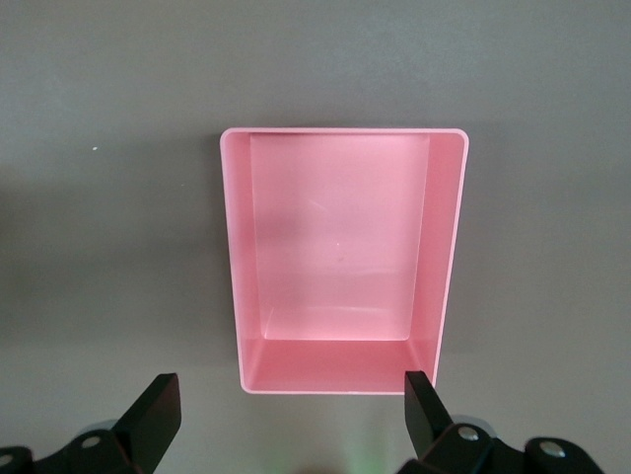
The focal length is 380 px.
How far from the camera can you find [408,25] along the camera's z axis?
0.413 m

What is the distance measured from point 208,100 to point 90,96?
0.459 ft

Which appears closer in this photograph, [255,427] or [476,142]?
[476,142]

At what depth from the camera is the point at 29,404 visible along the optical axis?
612 millimetres

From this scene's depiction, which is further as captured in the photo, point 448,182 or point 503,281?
point 503,281

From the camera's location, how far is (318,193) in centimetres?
48.5

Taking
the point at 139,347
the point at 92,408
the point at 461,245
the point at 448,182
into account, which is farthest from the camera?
the point at 92,408

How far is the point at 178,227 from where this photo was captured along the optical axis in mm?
501

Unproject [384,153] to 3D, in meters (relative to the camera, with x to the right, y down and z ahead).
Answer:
(0.081, -0.103, 0.464)

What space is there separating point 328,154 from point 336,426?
0.436 metres

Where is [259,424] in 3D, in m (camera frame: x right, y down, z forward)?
(-0.095, 0.303, 0.620)

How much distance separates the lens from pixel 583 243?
50.0 cm

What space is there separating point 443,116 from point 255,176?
0.236 m

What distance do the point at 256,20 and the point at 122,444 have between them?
0.426 m

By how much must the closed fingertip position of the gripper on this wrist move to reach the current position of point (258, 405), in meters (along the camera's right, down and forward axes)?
(-0.083, 0.206, 0.443)

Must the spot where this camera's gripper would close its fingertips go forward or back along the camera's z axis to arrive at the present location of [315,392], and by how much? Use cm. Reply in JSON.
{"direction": "forward", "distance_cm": 31.3}

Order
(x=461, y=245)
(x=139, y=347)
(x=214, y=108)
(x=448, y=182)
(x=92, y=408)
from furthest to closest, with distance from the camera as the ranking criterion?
(x=92, y=408) → (x=139, y=347) → (x=461, y=245) → (x=214, y=108) → (x=448, y=182)

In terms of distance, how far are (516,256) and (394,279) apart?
0.538 ft

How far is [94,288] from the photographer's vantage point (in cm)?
53.6

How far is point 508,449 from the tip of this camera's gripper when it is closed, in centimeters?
8.7

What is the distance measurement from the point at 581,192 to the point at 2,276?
2.571ft

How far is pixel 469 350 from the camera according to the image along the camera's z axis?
564mm

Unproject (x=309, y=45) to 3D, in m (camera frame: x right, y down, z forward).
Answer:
(-0.010, -0.214, 0.422)

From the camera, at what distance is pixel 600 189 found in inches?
18.66

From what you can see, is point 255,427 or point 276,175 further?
point 255,427

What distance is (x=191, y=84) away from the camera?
438 mm

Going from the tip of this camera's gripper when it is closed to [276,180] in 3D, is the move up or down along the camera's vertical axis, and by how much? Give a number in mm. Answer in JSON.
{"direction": "up", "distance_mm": 133}
